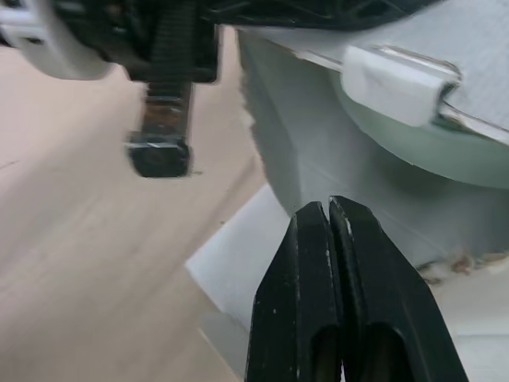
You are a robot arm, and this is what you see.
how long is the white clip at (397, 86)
It comes to about 2.9 centimetres.
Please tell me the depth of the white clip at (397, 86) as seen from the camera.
Close to 9.8 centimetres.
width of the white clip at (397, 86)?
Approximately 1.9 centimetres.
